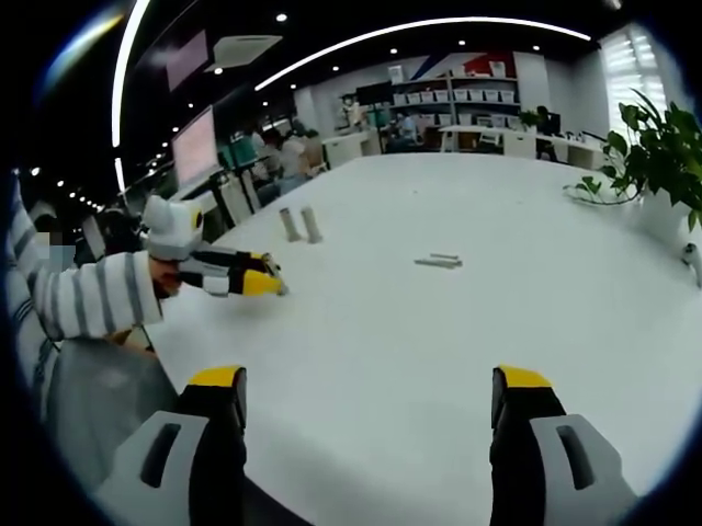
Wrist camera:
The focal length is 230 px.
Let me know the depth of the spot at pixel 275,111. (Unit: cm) 457.0
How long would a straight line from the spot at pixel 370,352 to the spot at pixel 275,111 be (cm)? 631.5
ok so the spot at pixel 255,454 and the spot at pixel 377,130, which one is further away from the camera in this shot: spot at pixel 377,130
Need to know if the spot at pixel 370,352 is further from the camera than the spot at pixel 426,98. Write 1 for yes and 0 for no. 0
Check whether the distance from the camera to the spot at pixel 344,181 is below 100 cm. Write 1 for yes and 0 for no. 1
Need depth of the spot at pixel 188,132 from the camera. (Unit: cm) 56.9
